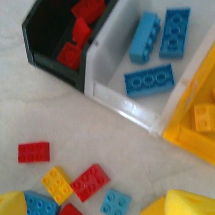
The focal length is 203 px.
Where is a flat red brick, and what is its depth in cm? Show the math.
Location: (33, 152)
Opposite edges: (18, 153), (49, 151)
Size in pixels = √((49 − 18)² + (153 − 151)²) = 31 px
Physical size ≈ 5.2 cm
Distance from the camera = focal length × physical size / size in pixels = 203 × 5.2 / 31 = 34.1 cm
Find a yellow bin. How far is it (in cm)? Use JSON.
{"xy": [207, 149], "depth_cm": 22.2}
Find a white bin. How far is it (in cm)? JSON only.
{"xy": [114, 98], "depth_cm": 26.5}
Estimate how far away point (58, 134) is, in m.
0.332
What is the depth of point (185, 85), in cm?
20.4
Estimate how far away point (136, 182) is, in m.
0.279
